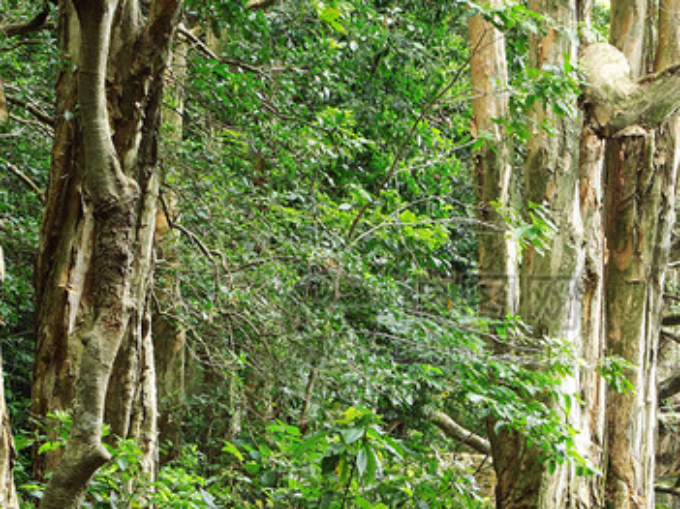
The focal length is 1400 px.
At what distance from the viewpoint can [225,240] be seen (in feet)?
37.7

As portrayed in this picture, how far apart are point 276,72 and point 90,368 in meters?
7.27

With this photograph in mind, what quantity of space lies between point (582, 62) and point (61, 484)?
35.7ft

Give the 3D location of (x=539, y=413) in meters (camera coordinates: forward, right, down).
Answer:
(11.01, 1.59, 1.26)

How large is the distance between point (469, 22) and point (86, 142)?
9.66 metres

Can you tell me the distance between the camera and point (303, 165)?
11.7 m

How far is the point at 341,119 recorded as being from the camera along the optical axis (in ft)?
38.3

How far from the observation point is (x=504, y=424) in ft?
35.6

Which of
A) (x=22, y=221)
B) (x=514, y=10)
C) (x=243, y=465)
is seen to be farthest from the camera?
(x=22, y=221)

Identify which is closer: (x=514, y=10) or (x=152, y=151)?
(x=152, y=151)

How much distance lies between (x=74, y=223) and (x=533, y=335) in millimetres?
6122

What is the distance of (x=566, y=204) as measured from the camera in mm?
14025

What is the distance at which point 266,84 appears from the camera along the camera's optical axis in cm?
1198

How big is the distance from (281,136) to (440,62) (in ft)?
9.33

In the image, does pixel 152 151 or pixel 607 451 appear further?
pixel 607 451

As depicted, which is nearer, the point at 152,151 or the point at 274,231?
the point at 152,151

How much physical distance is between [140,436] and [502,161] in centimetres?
636

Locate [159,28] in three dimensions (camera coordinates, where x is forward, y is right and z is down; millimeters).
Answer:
(8171, -1025, -1294)

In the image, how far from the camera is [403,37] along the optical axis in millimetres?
12479

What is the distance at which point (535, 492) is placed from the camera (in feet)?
44.9

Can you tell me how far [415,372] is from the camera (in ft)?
36.3

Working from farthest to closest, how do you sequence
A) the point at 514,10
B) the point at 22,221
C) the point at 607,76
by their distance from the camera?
the point at 607,76 > the point at 22,221 > the point at 514,10

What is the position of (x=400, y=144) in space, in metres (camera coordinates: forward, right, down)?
(12.87, 0.55, -1.01)
